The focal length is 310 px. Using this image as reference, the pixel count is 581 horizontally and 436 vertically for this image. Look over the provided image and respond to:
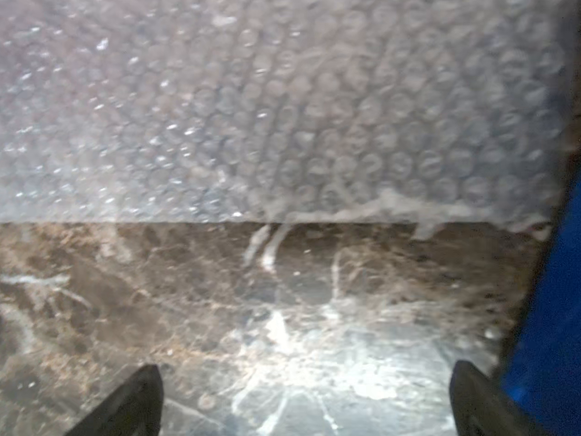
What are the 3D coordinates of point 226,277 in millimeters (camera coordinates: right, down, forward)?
(-28, 24, 140)

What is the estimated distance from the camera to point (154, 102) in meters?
0.137

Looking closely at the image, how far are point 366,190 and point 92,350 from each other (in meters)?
0.159

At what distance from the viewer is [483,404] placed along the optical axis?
0.078 m

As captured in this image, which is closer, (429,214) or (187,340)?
(429,214)

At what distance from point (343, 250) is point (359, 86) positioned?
59mm

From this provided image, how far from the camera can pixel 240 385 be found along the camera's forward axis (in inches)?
5.78

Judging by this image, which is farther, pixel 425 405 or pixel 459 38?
pixel 425 405

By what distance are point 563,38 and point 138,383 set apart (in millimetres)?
160

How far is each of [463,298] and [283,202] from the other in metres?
0.077

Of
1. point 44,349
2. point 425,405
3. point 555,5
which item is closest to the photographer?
point 555,5

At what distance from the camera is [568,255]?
0.097 m

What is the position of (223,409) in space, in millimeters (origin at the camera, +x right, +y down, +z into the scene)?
(-31, 84, 152)

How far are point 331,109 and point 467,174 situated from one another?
2.11 inches

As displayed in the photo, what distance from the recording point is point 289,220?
128mm

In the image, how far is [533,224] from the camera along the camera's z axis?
0.103 metres

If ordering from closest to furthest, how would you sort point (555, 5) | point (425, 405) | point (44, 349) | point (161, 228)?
point (555, 5), point (425, 405), point (161, 228), point (44, 349)

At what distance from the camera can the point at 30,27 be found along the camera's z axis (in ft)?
0.486

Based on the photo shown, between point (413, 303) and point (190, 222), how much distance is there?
99 mm

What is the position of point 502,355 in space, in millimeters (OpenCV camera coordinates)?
(79, 47, 113)

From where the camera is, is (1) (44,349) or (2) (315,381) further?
(1) (44,349)

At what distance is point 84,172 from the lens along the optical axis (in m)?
0.152

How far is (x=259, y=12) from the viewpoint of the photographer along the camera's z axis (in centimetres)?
11.7
